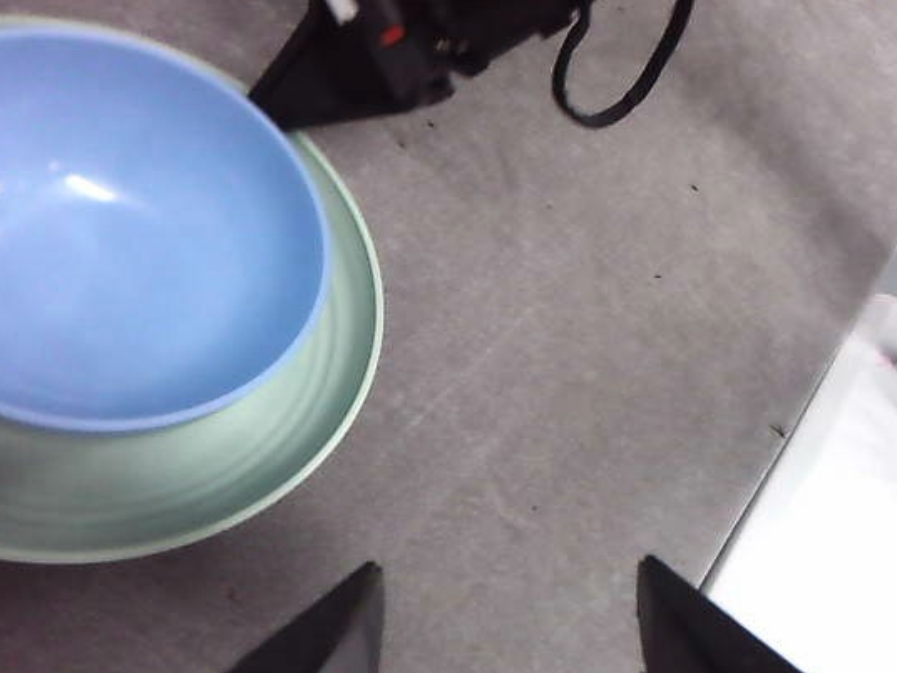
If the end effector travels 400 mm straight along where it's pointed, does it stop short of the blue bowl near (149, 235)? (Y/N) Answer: N
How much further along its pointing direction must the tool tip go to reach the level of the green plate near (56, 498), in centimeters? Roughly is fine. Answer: 12 cm along the approach axis.
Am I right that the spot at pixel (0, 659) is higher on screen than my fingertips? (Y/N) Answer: N.
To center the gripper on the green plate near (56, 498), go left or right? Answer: Easy: left.
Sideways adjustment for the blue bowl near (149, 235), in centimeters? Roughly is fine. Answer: 14 cm to the left.
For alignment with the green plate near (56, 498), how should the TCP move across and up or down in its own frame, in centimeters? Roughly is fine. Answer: Move the gripper 15 cm to the left and 5 cm down.
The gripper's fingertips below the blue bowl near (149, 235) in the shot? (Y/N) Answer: Y.
